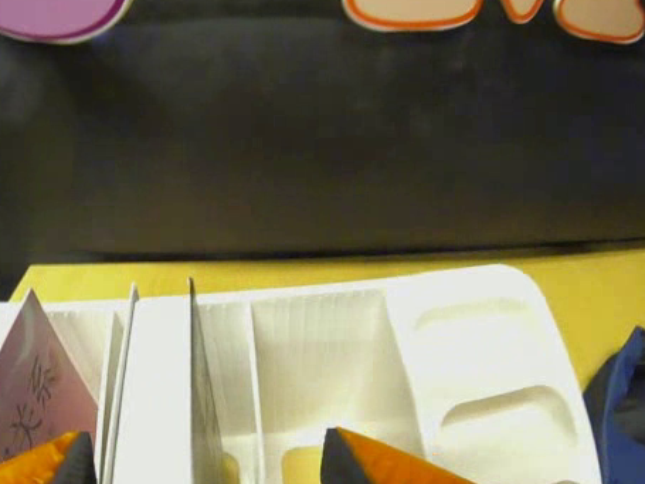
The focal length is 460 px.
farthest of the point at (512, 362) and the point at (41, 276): the point at (41, 276)
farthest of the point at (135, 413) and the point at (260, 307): the point at (260, 307)
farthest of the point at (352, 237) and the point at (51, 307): the point at (352, 237)
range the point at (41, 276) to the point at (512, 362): 0.494 m
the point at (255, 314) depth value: 0.267 m
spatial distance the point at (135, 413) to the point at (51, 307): 0.134 m
